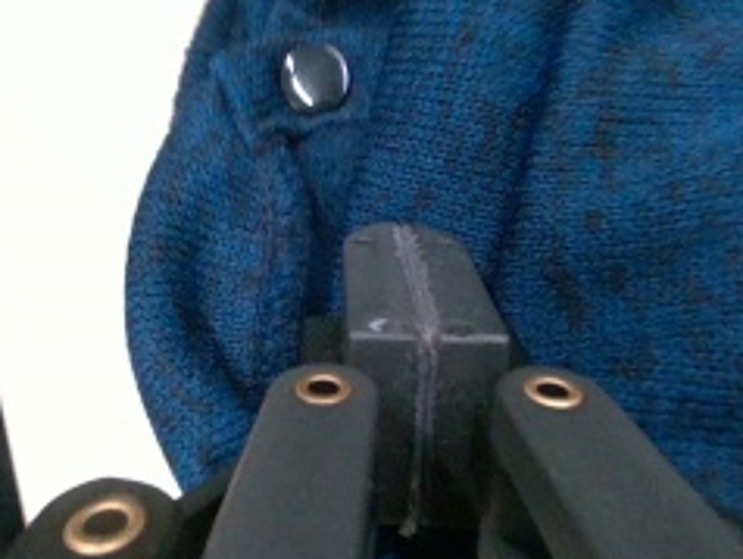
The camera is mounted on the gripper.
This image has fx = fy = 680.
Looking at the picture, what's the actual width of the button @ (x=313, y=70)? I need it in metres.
0.014 metres
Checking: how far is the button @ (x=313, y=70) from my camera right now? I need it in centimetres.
14.4 centimetres
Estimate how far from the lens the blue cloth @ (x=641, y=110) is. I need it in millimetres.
129 millimetres
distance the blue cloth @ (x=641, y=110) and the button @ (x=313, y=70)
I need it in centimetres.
6.5 centimetres
